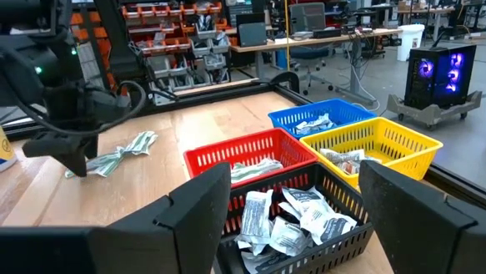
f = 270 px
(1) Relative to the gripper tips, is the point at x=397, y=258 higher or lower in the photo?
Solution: Lower
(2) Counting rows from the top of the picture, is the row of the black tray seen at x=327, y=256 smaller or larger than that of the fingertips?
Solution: Larger
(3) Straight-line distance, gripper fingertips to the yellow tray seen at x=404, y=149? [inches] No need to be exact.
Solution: 13
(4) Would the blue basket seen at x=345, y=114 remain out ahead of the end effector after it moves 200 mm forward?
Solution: Yes
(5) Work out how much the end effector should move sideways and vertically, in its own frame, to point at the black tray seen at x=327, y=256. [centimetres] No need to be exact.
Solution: 4 right; 14 down
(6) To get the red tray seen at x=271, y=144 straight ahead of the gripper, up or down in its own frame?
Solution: down
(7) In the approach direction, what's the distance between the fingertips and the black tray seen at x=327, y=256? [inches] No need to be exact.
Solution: 3
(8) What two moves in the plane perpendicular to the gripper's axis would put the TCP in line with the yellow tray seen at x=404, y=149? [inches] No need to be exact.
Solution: 7 right; 4 down
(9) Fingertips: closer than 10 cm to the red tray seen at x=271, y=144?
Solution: No
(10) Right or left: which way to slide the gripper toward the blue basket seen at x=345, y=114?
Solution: right
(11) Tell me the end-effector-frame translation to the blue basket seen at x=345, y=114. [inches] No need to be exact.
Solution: 5 right; 4 down; 15 forward
